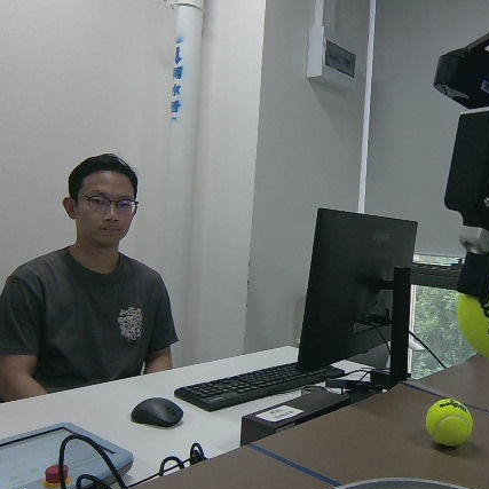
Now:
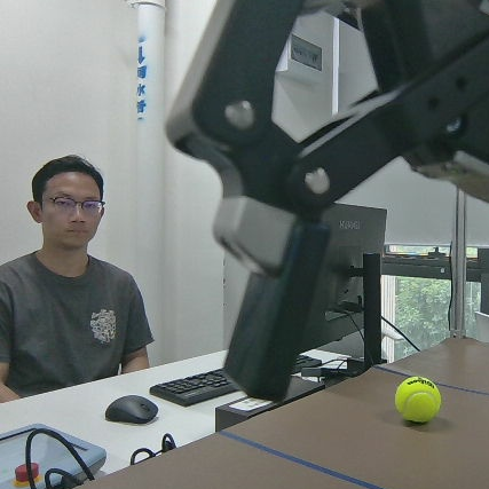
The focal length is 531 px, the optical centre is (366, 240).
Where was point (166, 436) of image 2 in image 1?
[195, 446]
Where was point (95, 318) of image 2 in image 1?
[123, 316]
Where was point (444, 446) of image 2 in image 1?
[476, 473]
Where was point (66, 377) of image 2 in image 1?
[92, 373]
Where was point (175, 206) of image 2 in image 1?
[204, 207]
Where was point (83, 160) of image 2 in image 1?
[119, 160]
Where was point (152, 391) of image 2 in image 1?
[177, 393]
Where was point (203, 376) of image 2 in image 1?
[227, 380]
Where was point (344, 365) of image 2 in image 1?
[367, 377]
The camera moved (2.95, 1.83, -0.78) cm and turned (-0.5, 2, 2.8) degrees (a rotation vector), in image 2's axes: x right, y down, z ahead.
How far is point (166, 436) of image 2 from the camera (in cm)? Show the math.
Match in image 1: (195, 446)
Lens distortion: small
With the camera's turn undone = (195, 446) rotated by (0.5, -2, -2.8) degrees = (185, 452)
Shift in x = 185 - 166 = 19 px
Pixels from centre = 185 - 366 = -181 px
Depth = (focal length · move right - pixels from centre · move ahead) / shift = (531 · 2.95 - (-181) · (-0.78)) / 19 = (1566.45 - 141.18) / 19 = 1425.27 / 19 = 75.0 cm
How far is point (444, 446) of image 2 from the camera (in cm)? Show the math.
Match in image 1: (476, 473)
Lens distortion: small
With the camera's turn undone = (476, 473) rotated by (0.5, -2, -2.8) degrees = (467, 461)
Shift in x = 467 - 444 = 23 px
Pixels from centre = 467 - 366 = 101 px
Depth = (focal length · move right - pixels from centre · move ahead) / shift = (531 · 2.95 - 101 · (-0.78)) / 23 = (1566.45 - (-78.78)) / 23 = 1645.23 / 23 = 71.5 cm
